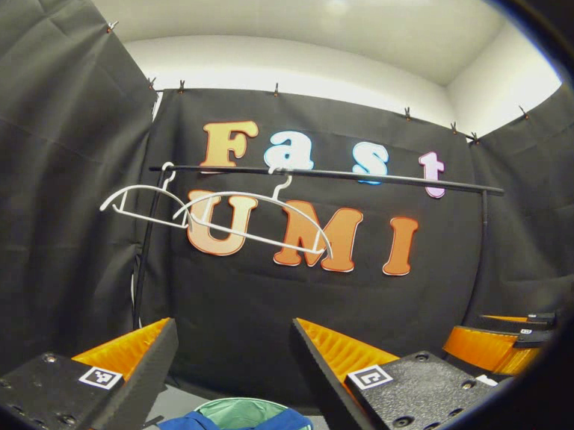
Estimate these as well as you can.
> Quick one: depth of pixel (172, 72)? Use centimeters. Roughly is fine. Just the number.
140
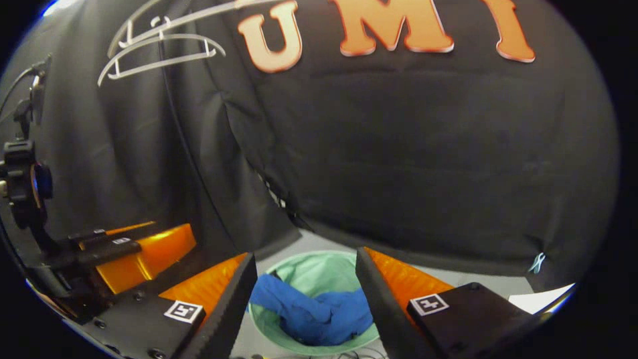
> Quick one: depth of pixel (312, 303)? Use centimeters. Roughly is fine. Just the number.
55
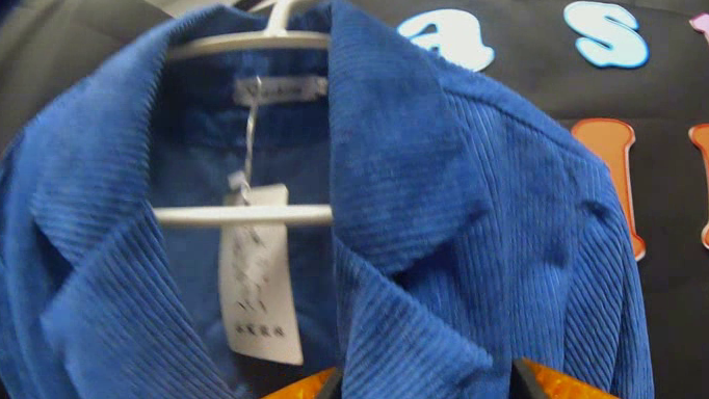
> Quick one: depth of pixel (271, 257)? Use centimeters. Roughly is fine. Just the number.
15
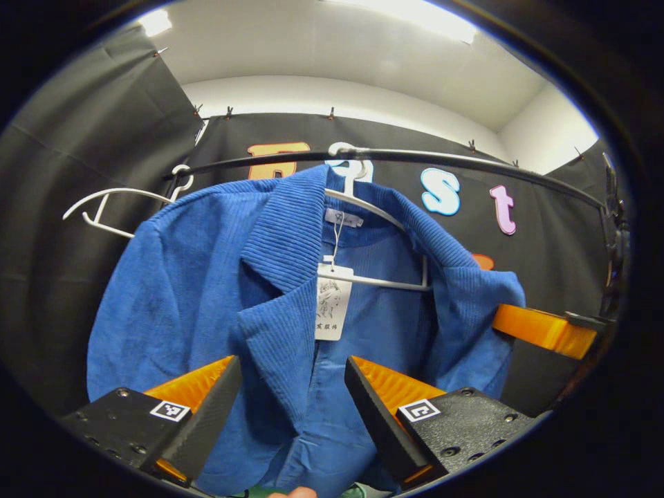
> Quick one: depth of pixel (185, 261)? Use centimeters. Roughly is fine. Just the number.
15
